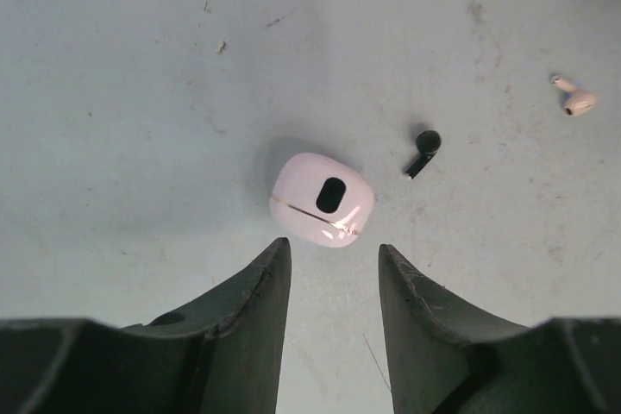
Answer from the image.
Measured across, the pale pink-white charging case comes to 52 millimetres.
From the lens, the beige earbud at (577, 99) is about 238 millimetres away.
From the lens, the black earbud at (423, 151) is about 217 millimetres away.
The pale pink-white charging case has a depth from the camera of 191 millimetres.
